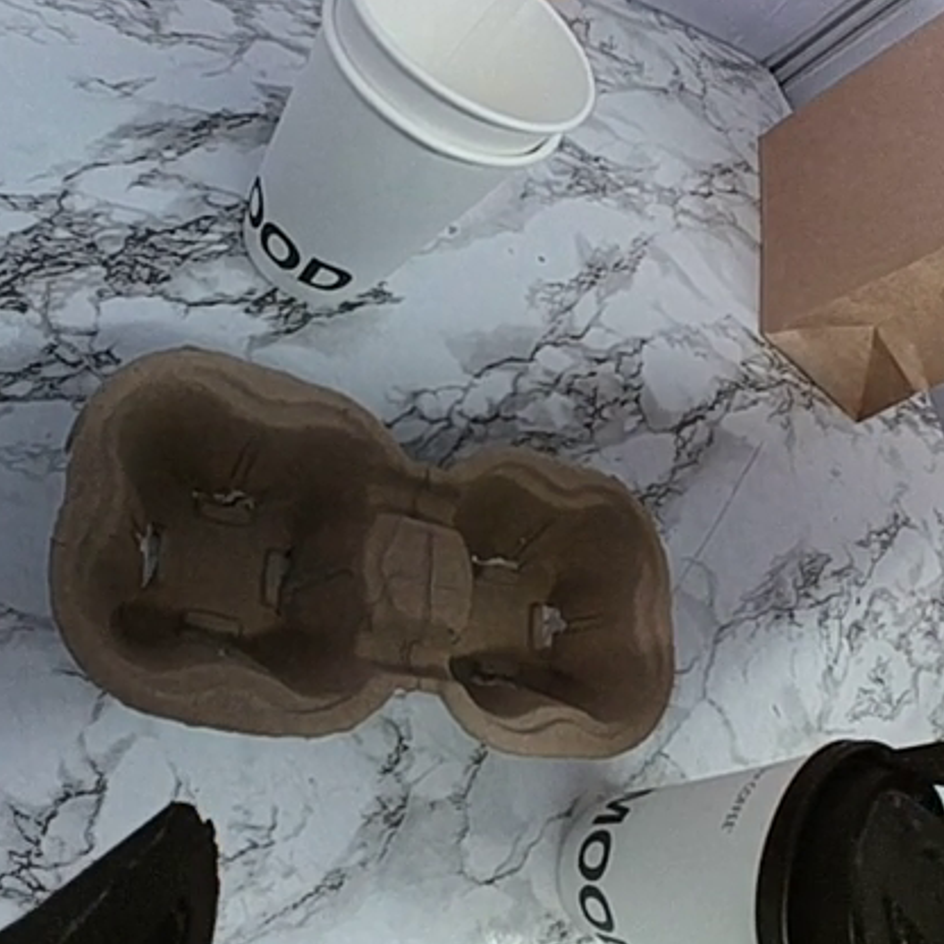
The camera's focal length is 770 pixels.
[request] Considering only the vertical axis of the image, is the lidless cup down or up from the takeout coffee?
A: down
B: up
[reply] B
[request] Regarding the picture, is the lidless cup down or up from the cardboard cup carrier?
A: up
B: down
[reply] A
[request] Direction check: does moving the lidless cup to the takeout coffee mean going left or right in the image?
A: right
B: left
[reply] A
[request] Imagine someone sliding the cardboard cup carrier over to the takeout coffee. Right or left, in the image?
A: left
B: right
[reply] B
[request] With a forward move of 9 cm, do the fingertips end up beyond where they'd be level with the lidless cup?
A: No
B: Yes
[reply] A
